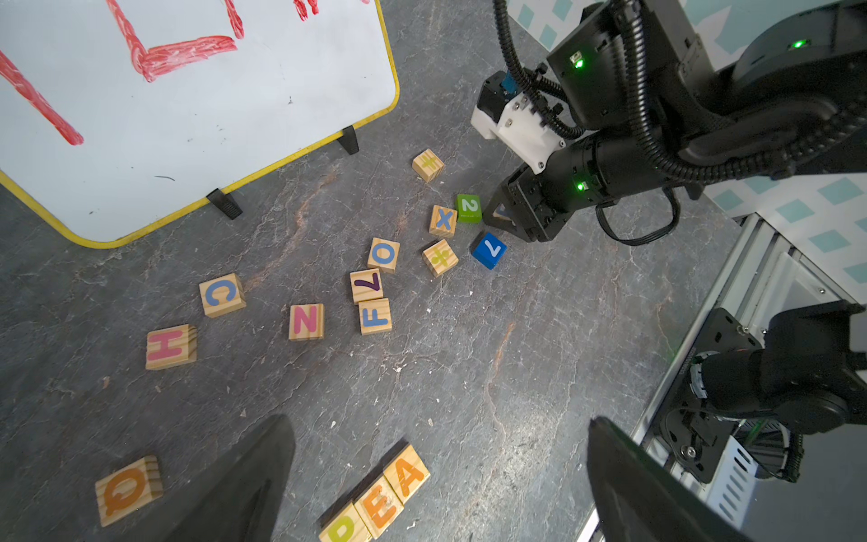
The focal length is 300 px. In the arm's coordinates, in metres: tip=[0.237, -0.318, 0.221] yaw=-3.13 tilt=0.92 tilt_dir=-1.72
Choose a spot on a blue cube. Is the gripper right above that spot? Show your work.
Blue cube: at (489, 251)
Going straight down, the gripper lands at: (392, 419)
Gap right in the image ≈ 0.102 m
Gap up in the image ≈ 0.165 m
Image right, in the arm's axes = (cos(yaw), sin(yaw)) = (cos(-3.13), sin(-3.13)) = (-1.000, -0.012)
Image up, in the arm's axes = (-sin(yaw), cos(yaw)) = (0.012, -1.000)
Move = gap right * image right + gap up * image up = 0.102 * (-1.000, -0.012) + 0.165 * (0.012, -1.000) = (-0.100, -0.166) m
New position = tip + move = (0.237, -0.318) + (-0.100, -0.166) = (0.137, -0.484) m
Length of the move = sqrt((-0.100)^2 + (-0.166)^2) = 0.194 m
Lined up (within 0.02 m)? 0.194 >= 0.02, so no
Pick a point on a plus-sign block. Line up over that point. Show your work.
Plus-sign block: at (429, 166)
Going straight down, the gripper lands at: (392, 419)
Gap right in the image ≈ 0.029 m
Gap up in the image ≈ 0.269 m
Image right, in the arm's axes = (cos(yaw), sin(yaw)) = (cos(-3.13), sin(-3.13)) = (-1.000, -0.012)
Image up, in the arm's axes = (-sin(yaw), cos(yaw)) = (0.012, -1.000)
Move = gap right * image right + gap up * image up = 0.029 * (-1.000, -0.012) + 0.269 * (0.012, -1.000) = (-0.026, -0.269) m
New position = tip + move = (0.237, -0.318) + (-0.026, -0.269) = (0.211, -0.587) m
Length of the move = sqrt((-0.026)^2 + (-0.269)^2) = 0.270 m
Lined up already (within 0.02 m)? 0.270 >= 0.02, so no
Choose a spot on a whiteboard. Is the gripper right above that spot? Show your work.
Whiteboard: at (158, 111)
Going straight down, the gripper lands at: (392, 419)
Gap right in the image ≈ -0.214 m
Gap up in the image ≈ 0.222 m
Image right, in the arm's axes = (cos(yaw), sin(yaw)) = (cos(-3.13), sin(-3.13)) = (-1.000, -0.012)
Image up, in the arm's axes = (-sin(yaw), cos(yaw)) = (0.012, -1.000)
Move = gap right * image right + gap up * image up = -0.214 * (-1.000, -0.012) + 0.222 * (0.012, -1.000) = (0.217, -0.219) m
New position = tip + move = (0.237, -0.318) + (0.217, -0.219) = (0.454, -0.537) m
Length of the move = sqrt(0.217^2 + (-0.219)^2) = 0.308 m
Lined up (within 0.02 m)? 0.308 >= 0.02, so no
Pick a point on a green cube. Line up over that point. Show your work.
Green cube: at (468, 202)
Going straight down, the gripper lands at: (392, 419)
Gap right in the image ≈ 0.079 m
Gap up in the image ≈ 0.225 m
Image right, in the arm's axes = (cos(yaw), sin(yaw)) = (cos(-3.13), sin(-3.13)) = (-1.000, -0.012)
Image up, in the arm's axes = (-sin(yaw), cos(yaw)) = (0.012, -1.000)
Move = gap right * image right + gap up * image up = 0.079 * (-1.000, -0.012) + 0.225 * (0.012, -1.000) = (-0.076, -0.226) m
New position = tip + move = (0.237, -0.318) + (-0.076, -0.226) = (0.161, -0.544) m
Length of the move = sqrt((-0.076)^2 + (-0.226)^2) = 0.238 m
Lined up already (within 0.02 m)? 0.238 >= 0.02, so no
